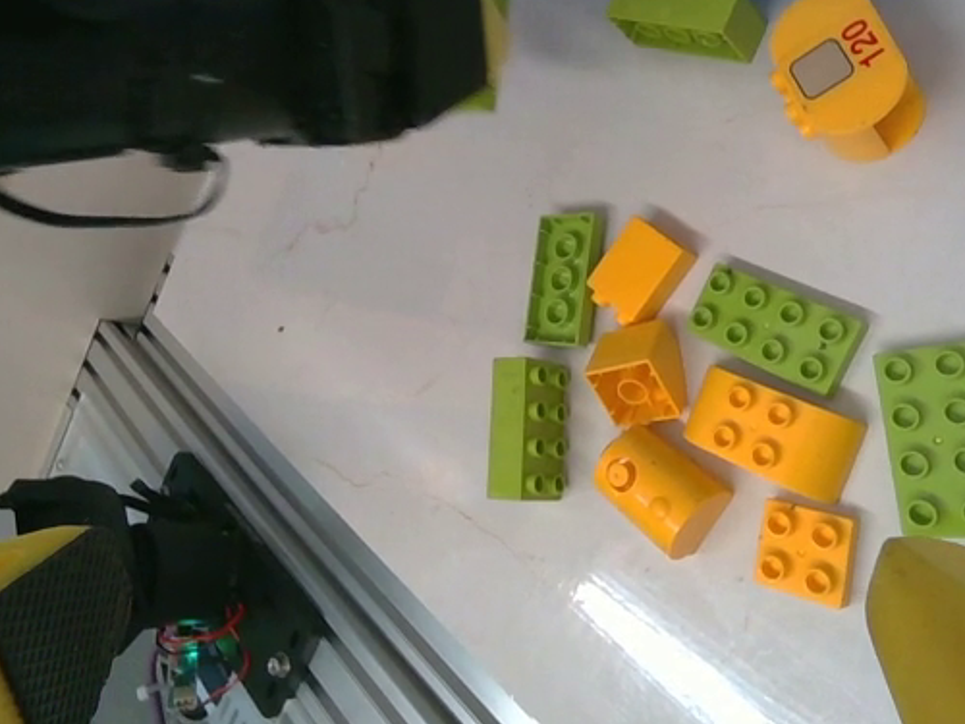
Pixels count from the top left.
Q: If you widened the canvas to add room next to the green brick at x=935, y=400 on the side away from the green lego at x=531, y=390, which edge would you extend, right or left?
A: right
Q: With the camera looking straight north, which compass direction, west or east, leads from the orange block at x=664, y=493 toward the green brick at x=935, y=400?
A: east
Q: If you guide a person sharing the camera's view toward the orange block at x=664, y=493 by clock directions, with 12 straight ahead, is it closer to 3 o'clock or 9 o'clock?
A: 3 o'clock
